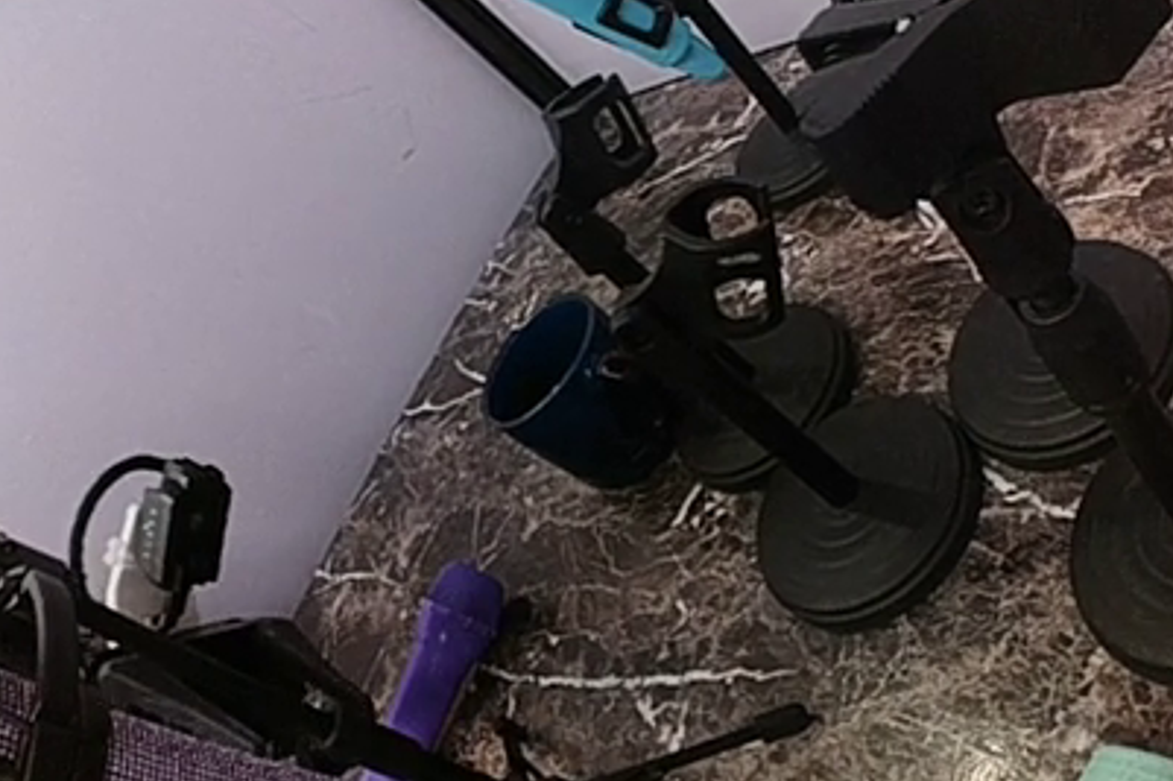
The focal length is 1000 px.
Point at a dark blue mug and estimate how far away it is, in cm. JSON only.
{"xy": [566, 393], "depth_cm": 51.9}
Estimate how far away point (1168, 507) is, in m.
0.30
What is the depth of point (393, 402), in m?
0.91
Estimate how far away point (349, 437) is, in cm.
88.0
